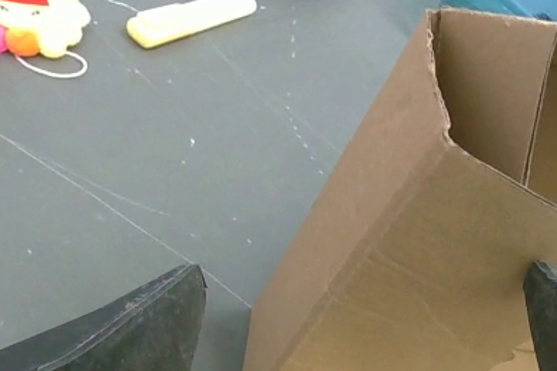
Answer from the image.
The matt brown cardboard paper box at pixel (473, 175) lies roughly 4.1 cm from the fingertips.
